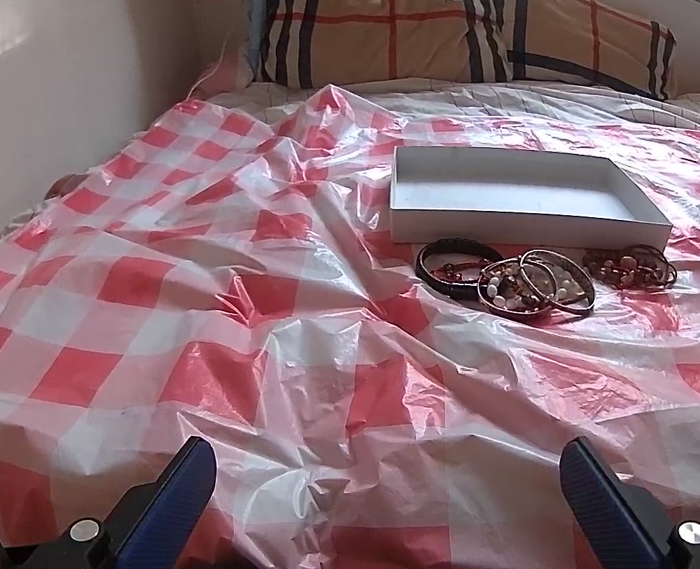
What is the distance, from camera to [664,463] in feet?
0.49

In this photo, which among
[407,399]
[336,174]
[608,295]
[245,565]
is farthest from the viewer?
[336,174]

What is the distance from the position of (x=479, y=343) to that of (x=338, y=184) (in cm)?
33.1

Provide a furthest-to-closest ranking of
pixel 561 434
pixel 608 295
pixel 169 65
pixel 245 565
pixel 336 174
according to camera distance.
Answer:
pixel 169 65 > pixel 336 174 > pixel 608 295 > pixel 561 434 > pixel 245 565

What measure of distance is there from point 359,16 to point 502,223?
841 millimetres

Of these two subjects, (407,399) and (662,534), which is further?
(407,399)

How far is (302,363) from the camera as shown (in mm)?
256

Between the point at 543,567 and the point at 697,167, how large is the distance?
76.9cm

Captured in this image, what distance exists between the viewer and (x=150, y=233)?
0.41 m

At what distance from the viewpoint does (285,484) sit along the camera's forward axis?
0.607ft

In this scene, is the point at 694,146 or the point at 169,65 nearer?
the point at 694,146

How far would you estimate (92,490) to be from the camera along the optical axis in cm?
17.0

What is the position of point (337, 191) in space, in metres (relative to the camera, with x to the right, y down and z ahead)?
(-0.015, -0.108, 0.488)

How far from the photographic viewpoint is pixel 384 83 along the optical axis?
98.1cm

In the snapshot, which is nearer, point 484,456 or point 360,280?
point 484,456

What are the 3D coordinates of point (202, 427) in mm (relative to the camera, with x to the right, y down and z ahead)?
(-76, 71, 200)

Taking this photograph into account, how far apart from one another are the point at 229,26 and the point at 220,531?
1355 millimetres

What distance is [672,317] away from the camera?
0.28 m

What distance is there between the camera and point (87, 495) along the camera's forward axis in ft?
0.56

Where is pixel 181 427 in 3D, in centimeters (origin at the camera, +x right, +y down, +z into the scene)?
(-8.6, 7.0, 19.5)

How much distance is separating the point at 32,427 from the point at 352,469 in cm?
19.4

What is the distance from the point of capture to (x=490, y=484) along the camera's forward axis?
0.555 feet

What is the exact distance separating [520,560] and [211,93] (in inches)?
44.57
